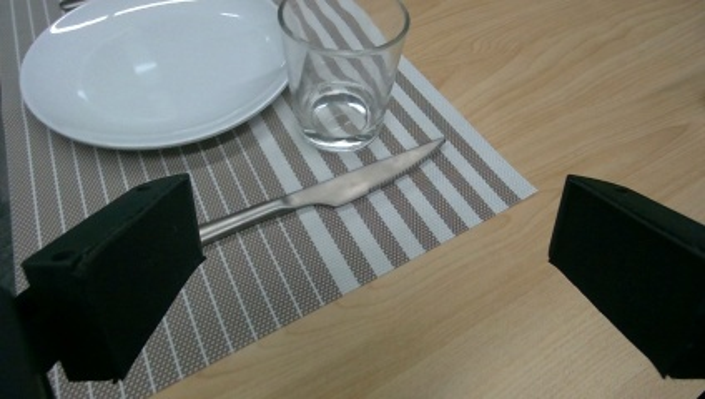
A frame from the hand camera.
Between the spot at pixel (x=493, y=168) and the spot at pixel (x=614, y=105), the one lying at greater depth is the spot at pixel (x=614, y=105).
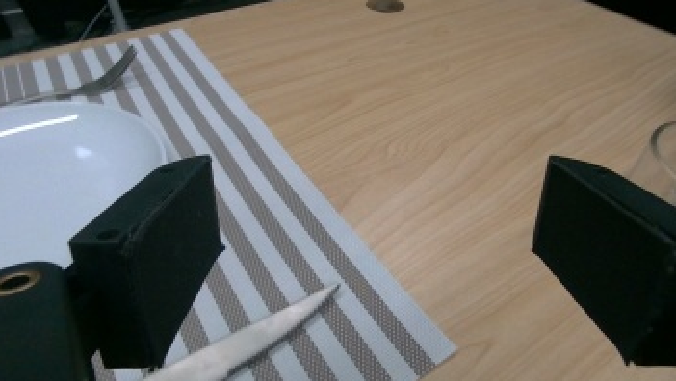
Between the spot at pixel (x=182, y=270) and the spot at pixel (x=51, y=70), the one lying at greater depth is the spot at pixel (x=51, y=70).
